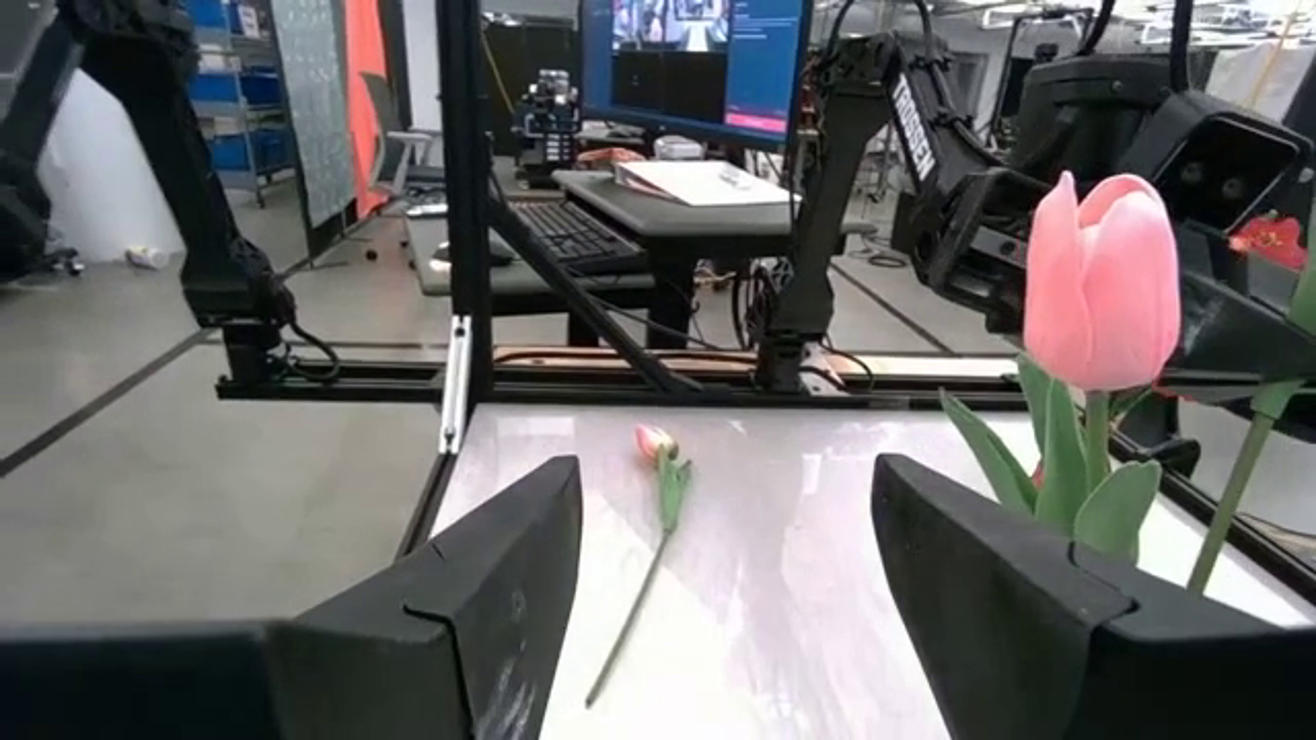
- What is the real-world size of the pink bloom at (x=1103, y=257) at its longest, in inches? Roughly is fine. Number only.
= 2
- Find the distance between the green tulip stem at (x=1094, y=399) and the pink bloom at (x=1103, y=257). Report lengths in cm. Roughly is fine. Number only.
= 4
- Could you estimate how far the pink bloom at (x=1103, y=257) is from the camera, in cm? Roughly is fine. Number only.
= 14
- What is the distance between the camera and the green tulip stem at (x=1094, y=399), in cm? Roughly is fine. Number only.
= 16
